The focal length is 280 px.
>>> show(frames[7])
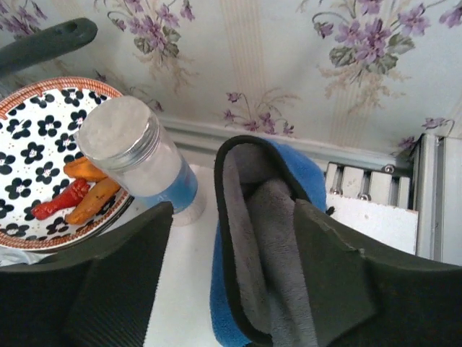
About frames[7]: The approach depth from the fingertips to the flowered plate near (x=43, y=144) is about 166 mm.
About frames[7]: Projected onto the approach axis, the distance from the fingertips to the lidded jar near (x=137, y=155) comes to 55 mm.
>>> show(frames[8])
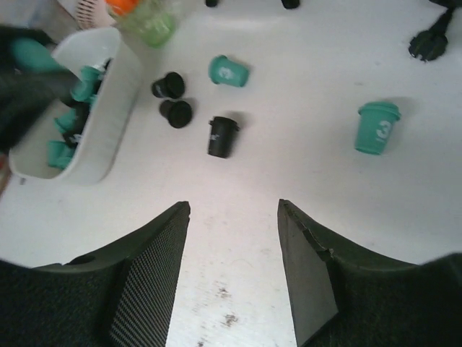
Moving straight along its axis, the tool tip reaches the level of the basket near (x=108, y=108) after 238 mm.
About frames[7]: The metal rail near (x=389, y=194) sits 237 mm from the gripper's fingertips.
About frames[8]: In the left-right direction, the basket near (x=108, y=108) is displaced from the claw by 167 mm left.
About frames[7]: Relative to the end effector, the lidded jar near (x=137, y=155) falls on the left.
